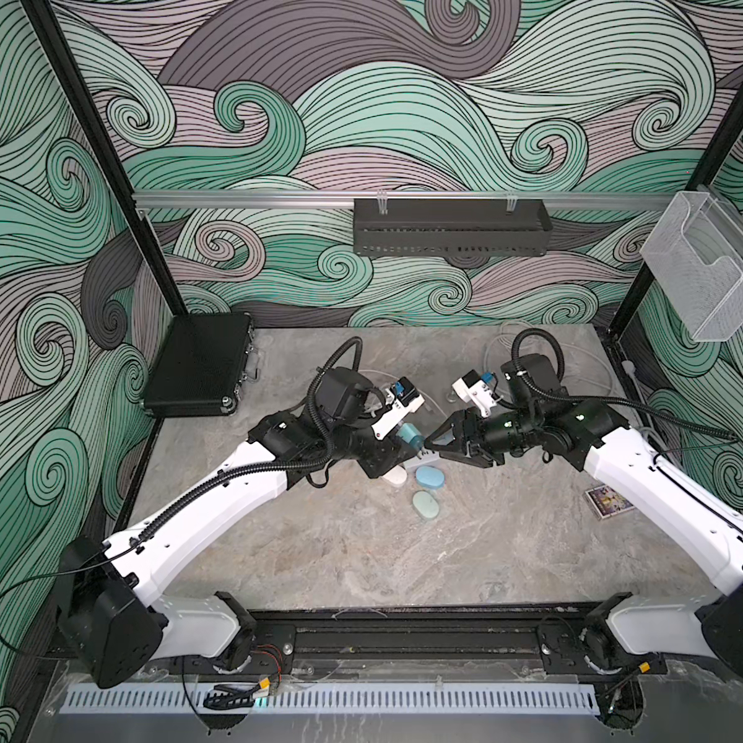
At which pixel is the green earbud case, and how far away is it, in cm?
(424, 503), 90.4 cm
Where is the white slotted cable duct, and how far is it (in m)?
(579, 696), 0.712 m
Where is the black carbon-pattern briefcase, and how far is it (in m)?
(202, 361), 1.091 m
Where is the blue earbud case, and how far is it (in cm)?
(428, 476), 93.1 cm
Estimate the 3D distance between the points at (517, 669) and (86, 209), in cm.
112.0
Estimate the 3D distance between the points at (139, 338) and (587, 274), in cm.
110.4
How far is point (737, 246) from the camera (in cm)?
82.3
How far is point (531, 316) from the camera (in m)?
1.249
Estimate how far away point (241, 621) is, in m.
0.635
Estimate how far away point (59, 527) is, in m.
0.780
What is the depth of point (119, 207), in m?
0.962
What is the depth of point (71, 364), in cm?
81.2
